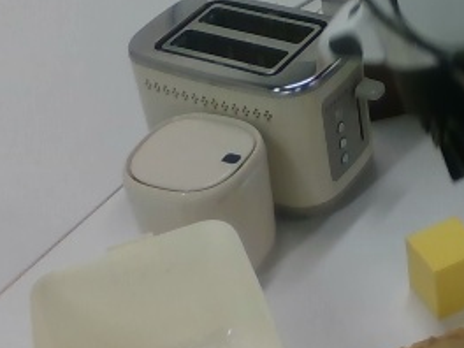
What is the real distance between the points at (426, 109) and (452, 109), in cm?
2.1
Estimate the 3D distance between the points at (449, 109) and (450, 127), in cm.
3.4
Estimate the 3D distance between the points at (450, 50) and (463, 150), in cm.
9.9
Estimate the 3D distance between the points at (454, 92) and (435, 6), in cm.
18.1
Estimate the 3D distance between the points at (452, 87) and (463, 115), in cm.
2.7
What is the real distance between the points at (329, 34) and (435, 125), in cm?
12.2
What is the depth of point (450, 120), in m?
0.867
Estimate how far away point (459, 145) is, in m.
0.867
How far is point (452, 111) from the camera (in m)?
0.842
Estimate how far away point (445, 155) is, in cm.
95.2
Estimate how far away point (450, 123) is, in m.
0.871
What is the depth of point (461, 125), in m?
0.848
